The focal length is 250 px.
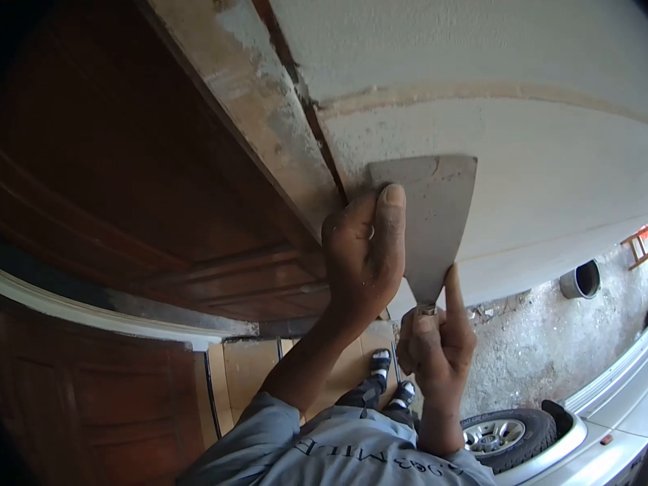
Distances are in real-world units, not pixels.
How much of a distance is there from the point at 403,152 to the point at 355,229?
0.186 ft

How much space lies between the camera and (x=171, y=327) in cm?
90.3

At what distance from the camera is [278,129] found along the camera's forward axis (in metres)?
0.120

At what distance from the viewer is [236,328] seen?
4.337 ft

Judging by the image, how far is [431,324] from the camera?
179 mm

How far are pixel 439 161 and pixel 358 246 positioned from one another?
7.6cm

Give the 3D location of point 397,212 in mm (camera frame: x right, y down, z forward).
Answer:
(45, -19, 147)

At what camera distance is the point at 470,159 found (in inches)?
5.33

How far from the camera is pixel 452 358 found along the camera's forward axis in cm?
17.4

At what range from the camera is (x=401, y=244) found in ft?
0.492

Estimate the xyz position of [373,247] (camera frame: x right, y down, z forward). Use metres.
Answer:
(0.031, 0.003, 0.156)

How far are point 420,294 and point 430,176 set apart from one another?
9.6 centimetres

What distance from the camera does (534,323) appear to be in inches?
48.69

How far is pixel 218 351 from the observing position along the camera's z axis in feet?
4.255

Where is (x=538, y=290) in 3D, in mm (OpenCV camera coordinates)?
(1606, 347, 1332)
